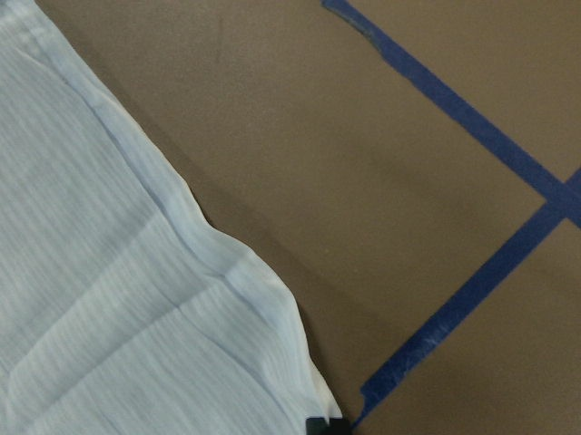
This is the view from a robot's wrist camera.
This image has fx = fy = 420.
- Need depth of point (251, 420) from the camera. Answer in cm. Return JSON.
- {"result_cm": 18.1}
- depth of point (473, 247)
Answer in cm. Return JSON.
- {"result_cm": 18.1}
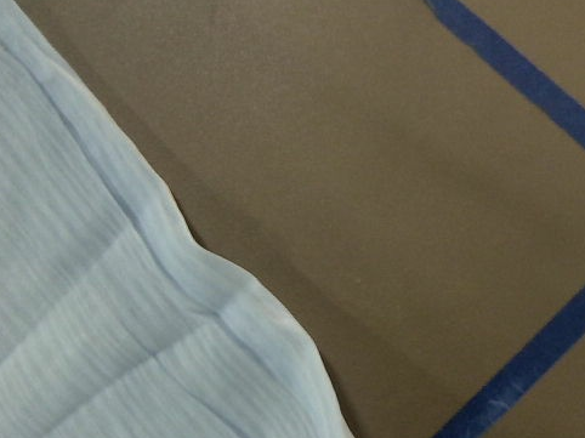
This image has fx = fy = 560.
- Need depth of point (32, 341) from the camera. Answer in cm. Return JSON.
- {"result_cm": 20.0}
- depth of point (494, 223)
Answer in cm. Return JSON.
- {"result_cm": 17.9}
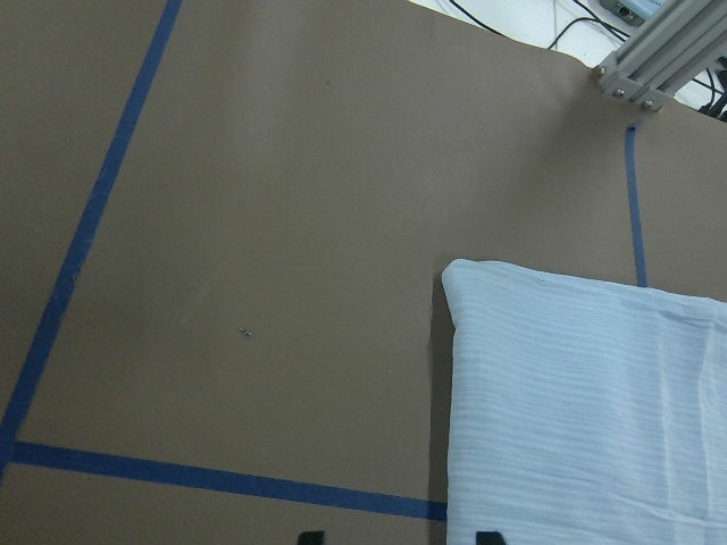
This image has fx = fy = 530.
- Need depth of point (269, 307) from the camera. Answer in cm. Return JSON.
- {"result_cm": 32.2}
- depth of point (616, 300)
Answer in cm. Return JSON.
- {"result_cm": 40.8}
